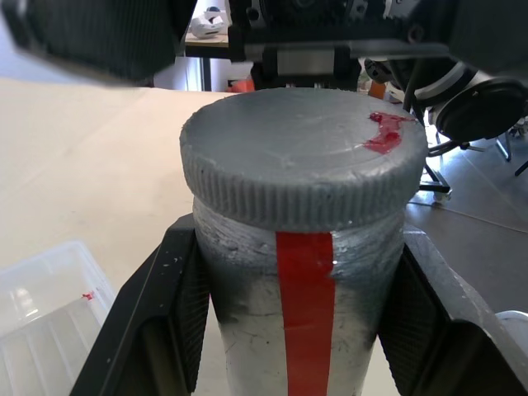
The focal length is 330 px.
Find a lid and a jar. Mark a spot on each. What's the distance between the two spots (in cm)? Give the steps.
Lid: pixel (301, 157), depth ≈ 5.7 cm
Jar: pixel (301, 318), depth ≈ 6.5 cm
Offset across the image ≈ 3.1 cm
Depth offset = 6.5 − 5.7 = 0.8 cm
Straight-line distance = √(offset across the image² + depth offset²) = √(3.1² + 0.8²) = 3.2 cm
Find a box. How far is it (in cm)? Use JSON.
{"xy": [44, 322], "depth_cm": 21.8}
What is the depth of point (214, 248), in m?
0.066
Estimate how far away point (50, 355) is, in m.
0.200
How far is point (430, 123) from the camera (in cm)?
29.7
